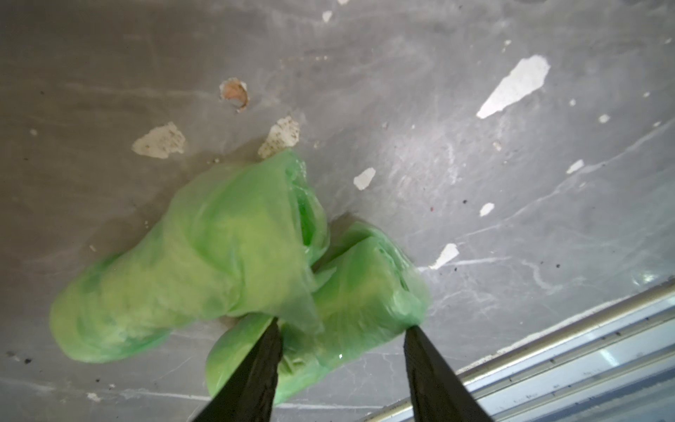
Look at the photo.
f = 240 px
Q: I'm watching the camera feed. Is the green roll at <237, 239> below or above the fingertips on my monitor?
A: above
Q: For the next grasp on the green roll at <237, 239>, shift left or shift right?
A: left
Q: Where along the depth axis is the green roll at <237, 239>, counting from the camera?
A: 7 cm
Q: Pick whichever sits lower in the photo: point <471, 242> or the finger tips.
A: the finger tips
